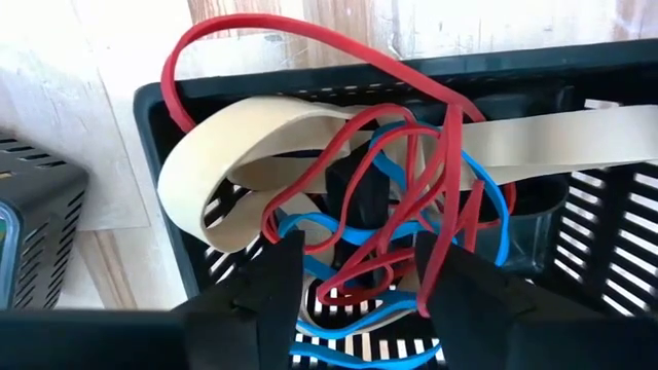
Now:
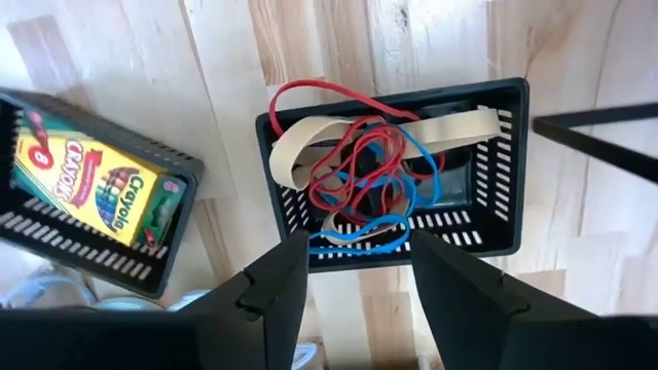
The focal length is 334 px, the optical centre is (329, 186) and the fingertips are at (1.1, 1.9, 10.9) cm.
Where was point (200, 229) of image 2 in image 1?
[94, 276]
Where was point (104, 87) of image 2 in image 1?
out of view
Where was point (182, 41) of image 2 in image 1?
out of view
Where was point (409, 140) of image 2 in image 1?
[463, 157]
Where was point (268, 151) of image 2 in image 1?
[160, 162]
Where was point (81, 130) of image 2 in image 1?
out of view
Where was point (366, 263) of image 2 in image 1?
out of view
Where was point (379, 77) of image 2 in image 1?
[405, 37]
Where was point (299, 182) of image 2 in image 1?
[228, 232]
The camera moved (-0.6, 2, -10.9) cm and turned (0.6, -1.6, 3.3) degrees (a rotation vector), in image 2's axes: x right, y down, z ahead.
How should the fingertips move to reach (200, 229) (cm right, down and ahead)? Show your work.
Match in image 1: (94, 276)
Lens distortion: small
With the camera's turn undone = (94, 276) rotated by (-0.6, 1.6, -3.3) degrees = (113, 291)
Shift in x = 113 - 200 = -87 px
Pixels from centre = 113 - 329 = -216 px
Depth = (focal length · move right - pixels from centre · move ahead) / shift = (334 · (-0.6) - (-216) · (-10.9)) / (-87) = (-200.4 - 2354.4) / (-87) = -2554.8 / (-87) = 29.4 cm
Right of the camera = (x - centre x) · depth / focal length = (200 - 329) · 29.4 / 334 = -11.4 cm
Down from the camera = (y - centre y) · depth / focal length = (229 - 186) · 29.4 / 334 = 3.8 cm
Offset = (right, down, depth) - fingertips = (-11.4, 3.8, 29.4) - (1.1, 1.9, 10.9) = (-12.5, 1.9, 18.5) cm
If I closed now, would that point be between the fingertips? no
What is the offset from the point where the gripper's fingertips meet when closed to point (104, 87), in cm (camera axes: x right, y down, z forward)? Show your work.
Match in image 1: out of view, so can't triangulate
Depth ≈ 25.0 cm
Right of the camera ≈ -17.1 cm
Down from the camera ≈ -7.5 cm
Offset = (right, down, depth) - fingertips = (-17.1, -7.5, 25.0) - (1.1, 1.9, 10.9) = (-18.2, -9.4, 14.1) cm
If I closed now, would that point be between the fingertips? no
